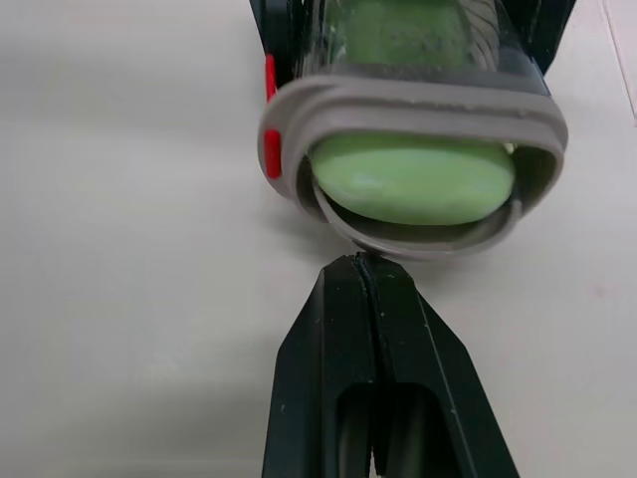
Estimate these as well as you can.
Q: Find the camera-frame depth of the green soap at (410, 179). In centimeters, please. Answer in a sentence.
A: It's about 8.4 cm away.
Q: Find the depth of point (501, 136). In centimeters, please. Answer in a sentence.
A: It's about 8.0 cm away.
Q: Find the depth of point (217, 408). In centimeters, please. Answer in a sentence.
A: It's about 9.9 cm away.
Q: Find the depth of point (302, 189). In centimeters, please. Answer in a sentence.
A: It's about 9.7 cm away.
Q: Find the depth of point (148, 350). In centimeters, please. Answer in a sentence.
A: It's about 10.3 cm away.
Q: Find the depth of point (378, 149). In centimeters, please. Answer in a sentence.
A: It's about 8.3 cm away.
